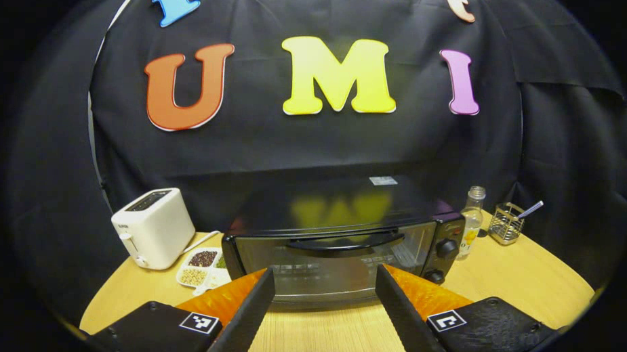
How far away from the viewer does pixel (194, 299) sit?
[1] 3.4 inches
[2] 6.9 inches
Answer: [1]
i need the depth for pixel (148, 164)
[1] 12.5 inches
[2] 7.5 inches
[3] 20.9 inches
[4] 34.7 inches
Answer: [3]
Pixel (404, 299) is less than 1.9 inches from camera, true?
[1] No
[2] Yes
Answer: [1]
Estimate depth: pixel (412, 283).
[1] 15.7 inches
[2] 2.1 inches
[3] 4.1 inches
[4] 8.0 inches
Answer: [3]
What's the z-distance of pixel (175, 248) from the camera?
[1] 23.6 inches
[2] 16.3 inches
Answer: [2]
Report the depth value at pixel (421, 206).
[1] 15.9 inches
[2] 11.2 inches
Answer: [2]
